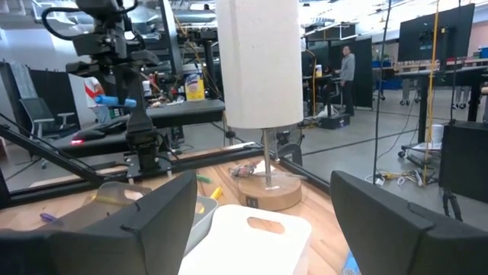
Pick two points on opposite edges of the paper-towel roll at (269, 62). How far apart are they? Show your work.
True span ~ 13.8 cm
Edges: (221, 65), (300, 61)
Span in pixels = sqrt((300 - 221)**2 + (65 - 61)**2) = 79 px
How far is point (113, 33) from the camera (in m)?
0.495
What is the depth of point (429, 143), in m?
2.629
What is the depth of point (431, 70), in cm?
238.1
